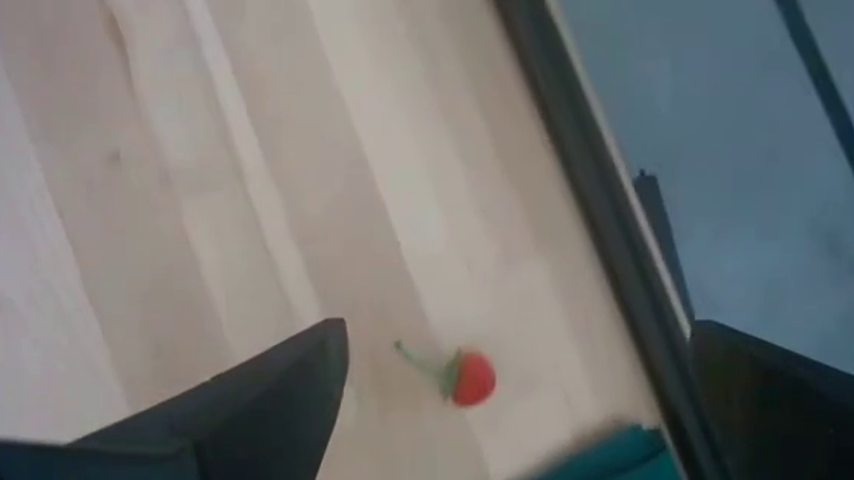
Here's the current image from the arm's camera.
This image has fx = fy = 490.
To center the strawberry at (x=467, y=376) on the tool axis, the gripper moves 1 cm left and 8 cm down.
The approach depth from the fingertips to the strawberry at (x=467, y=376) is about 11 cm.
